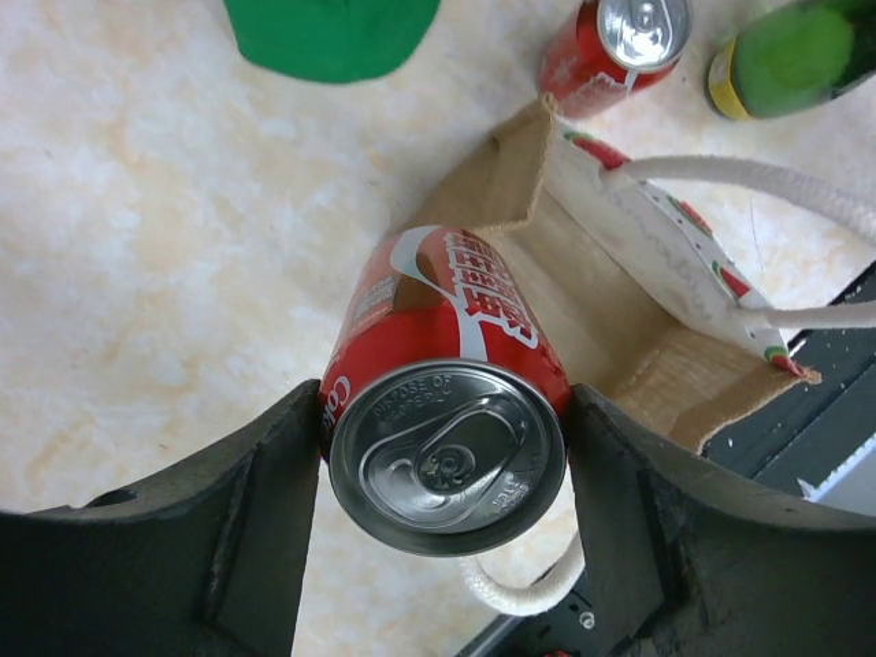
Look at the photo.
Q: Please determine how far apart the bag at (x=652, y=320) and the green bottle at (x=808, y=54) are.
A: 20.3 cm.
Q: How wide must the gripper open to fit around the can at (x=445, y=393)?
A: 6.0 cm.
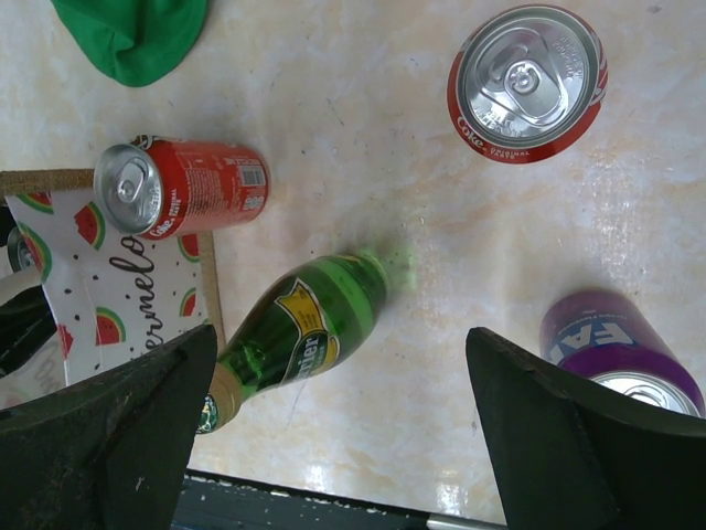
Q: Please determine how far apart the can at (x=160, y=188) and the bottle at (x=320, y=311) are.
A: 11.7 cm.
